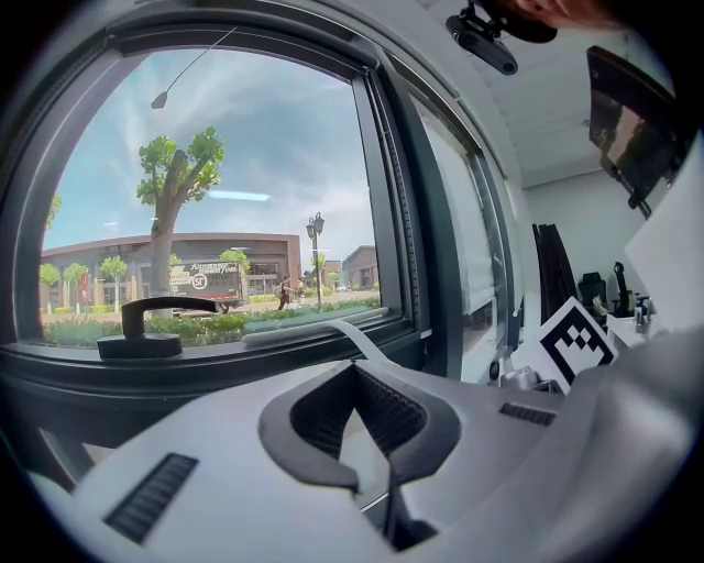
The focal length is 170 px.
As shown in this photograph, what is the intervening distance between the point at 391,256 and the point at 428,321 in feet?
0.447

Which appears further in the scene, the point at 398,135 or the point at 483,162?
the point at 483,162

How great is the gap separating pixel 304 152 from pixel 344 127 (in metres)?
0.162

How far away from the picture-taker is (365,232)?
1.119ft

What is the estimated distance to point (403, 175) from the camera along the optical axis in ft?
0.902

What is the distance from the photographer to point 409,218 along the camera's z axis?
10.77 inches

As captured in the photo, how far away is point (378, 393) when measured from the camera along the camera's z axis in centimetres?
7.7

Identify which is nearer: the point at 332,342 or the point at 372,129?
the point at 332,342

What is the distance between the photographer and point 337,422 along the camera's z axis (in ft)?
0.261

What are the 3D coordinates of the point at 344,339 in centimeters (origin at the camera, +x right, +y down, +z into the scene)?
(-0.9, 7.7, 20.9)

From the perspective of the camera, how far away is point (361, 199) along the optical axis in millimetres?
340

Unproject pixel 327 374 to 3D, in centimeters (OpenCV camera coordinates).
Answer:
(-1.4, 5.2, 8.4)

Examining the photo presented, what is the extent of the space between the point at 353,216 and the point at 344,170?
109 millimetres

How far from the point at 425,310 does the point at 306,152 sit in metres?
0.381

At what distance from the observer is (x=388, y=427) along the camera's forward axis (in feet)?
0.227

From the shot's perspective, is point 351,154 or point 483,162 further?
point 483,162

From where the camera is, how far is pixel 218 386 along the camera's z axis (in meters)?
0.119

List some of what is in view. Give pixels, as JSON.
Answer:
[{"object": "blade", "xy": [361, 341]}]
